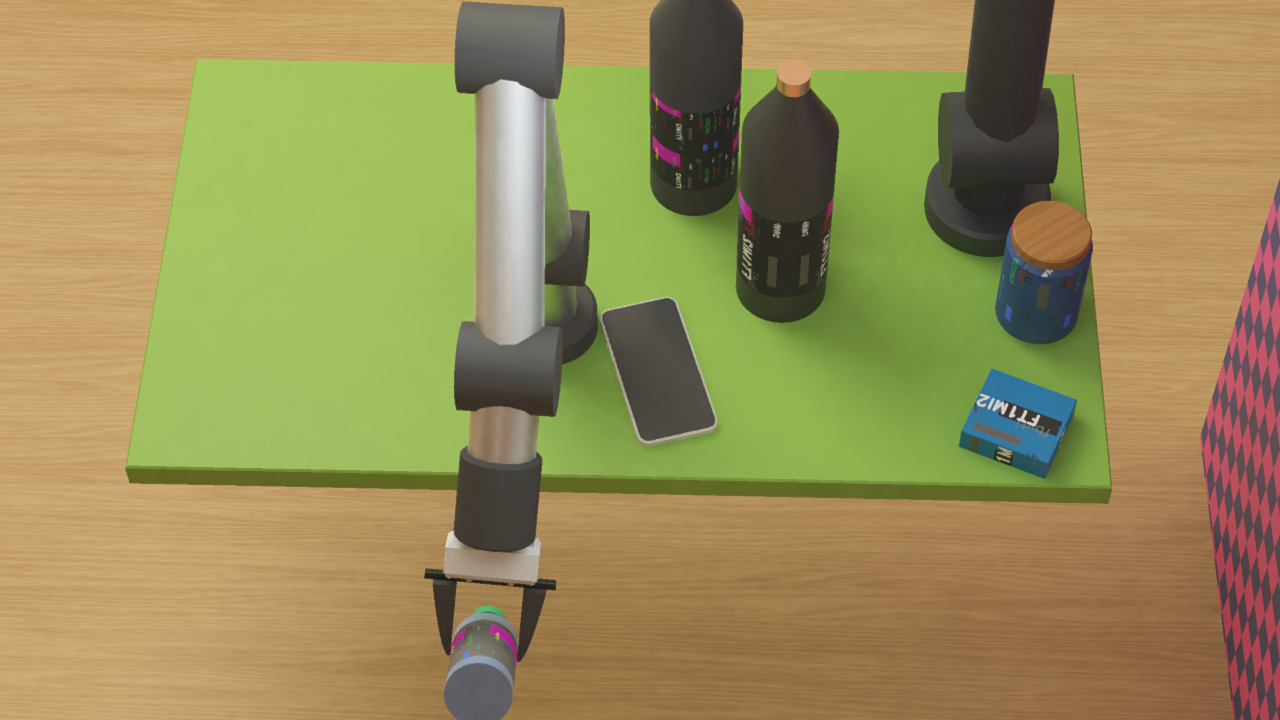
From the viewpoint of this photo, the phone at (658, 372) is 2.42 meters away.
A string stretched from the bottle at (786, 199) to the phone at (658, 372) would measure 0.22 meters.
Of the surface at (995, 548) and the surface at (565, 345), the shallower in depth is the surface at (565, 345).
